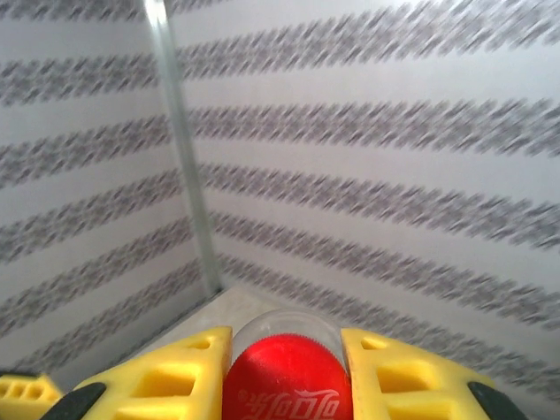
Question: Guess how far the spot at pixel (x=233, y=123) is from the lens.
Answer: Along the camera's viewing axis, the spot at pixel (x=233, y=123) is 77.6 centimetres out.

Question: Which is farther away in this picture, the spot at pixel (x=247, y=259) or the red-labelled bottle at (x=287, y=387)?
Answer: In terms of distance to the camera, between the spot at pixel (x=247, y=259) and the red-labelled bottle at (x=287, y=387) the larger belongs to the spot at pixel (x=247, y=259).

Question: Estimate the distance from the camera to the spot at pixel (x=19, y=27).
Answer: From the viewpoint of this photo, the spot at pixel (x=19, y=27) is 59.5 centimetres away.

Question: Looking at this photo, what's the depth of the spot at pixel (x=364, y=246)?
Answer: The estimated depth of the spot at pixel (x=364, y=246) from the camera is 68.0 centimetres.

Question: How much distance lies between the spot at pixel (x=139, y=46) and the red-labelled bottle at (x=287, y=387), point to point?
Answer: A string stretched from the spot at pixel (x=139, y=46) to the red-labelled bottle at (x=287, y=387) would measure 85.1 centimetres.

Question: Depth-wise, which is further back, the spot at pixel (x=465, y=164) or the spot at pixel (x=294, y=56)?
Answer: Of the spot at pixel (x=465, y=164) and the spot at pixel (x=294, y=56), the camera is farther from the spot at pixel (x=294, y=56).

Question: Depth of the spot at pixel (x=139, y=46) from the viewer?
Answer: The spot at pixel (x=139, y=46) is at a depth of 76.1 centimetres.

